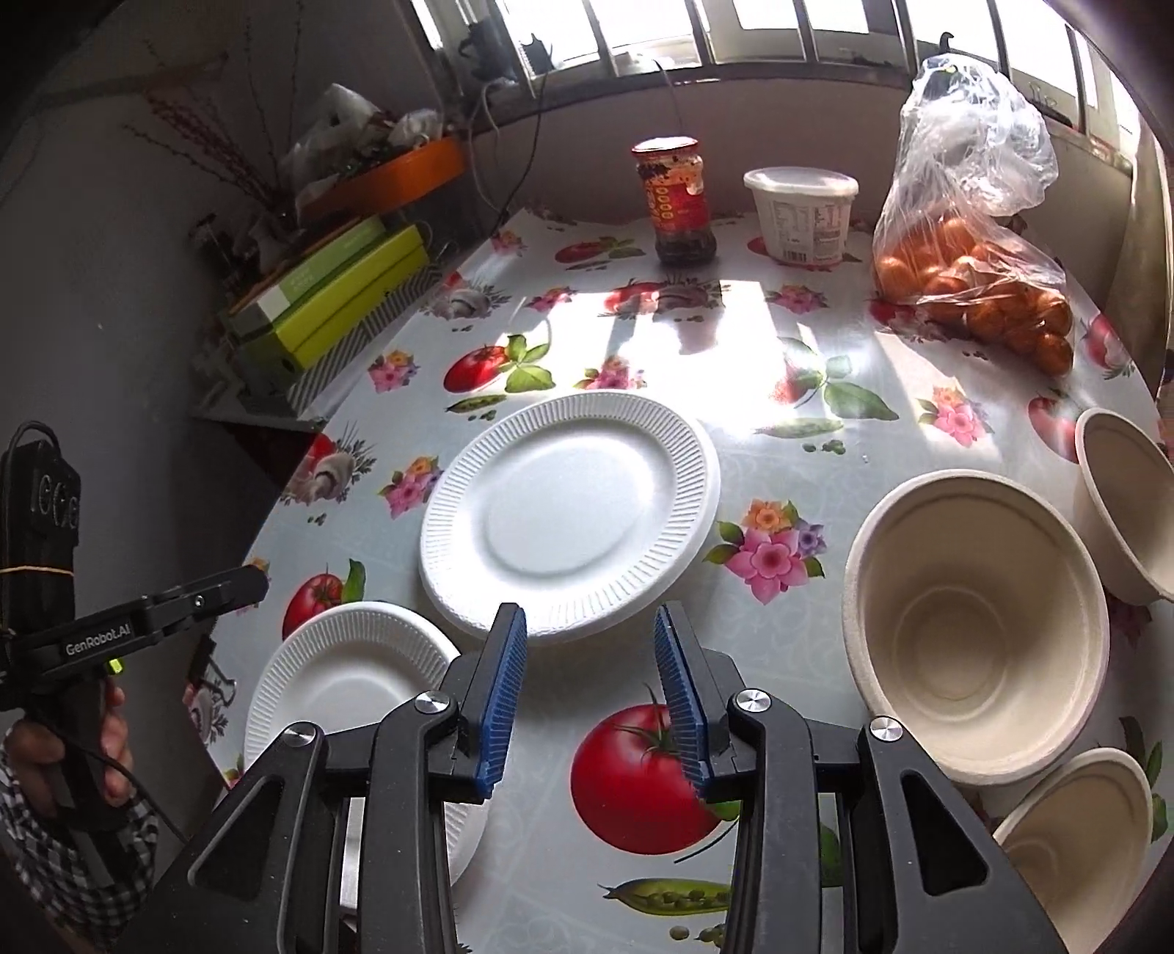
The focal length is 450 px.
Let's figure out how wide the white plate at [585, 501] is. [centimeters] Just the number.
17.4

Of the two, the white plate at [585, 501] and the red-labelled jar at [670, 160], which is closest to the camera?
white plate

